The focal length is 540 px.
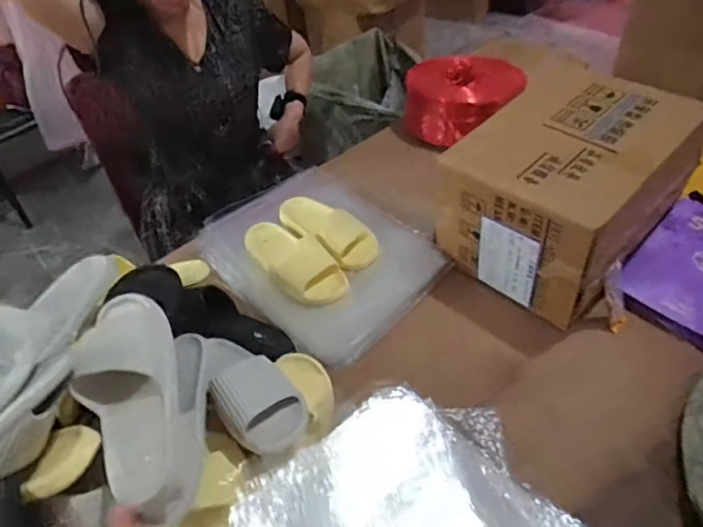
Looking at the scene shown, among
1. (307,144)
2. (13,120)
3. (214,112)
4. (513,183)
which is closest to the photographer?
(513,183)

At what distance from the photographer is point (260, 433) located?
694 millimetres

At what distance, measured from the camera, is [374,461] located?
71.2 cm

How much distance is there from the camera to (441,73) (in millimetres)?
1249

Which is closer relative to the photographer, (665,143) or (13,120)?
(665,143)

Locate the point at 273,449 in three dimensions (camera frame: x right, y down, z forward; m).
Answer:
(-0.102, 0.241, 0.698)

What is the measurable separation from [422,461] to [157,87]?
0.90 meters

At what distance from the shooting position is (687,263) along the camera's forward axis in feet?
2.90

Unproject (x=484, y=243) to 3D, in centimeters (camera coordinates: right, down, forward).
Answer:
(22.0, -3.3, 88.9)

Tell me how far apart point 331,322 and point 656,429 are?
0.53m

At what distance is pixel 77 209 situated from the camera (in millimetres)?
2087

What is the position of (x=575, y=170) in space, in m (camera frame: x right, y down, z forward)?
(0.332, -0.137, 0.790)

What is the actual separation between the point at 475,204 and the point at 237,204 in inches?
21.92

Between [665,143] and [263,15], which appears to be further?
[263,15]

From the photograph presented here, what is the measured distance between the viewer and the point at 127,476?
0.59 metres

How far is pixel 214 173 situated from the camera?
46.55 inches

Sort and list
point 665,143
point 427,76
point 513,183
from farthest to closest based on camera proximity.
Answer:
point 427,76 > point 665,143 > point 513,183

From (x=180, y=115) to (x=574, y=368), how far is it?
906 mm

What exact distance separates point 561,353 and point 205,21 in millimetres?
906

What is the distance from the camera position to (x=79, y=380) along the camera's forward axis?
2.024 feet

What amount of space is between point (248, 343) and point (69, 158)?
1540 mm

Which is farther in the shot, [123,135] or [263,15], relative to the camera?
[123,135]

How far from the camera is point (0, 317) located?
0.71m
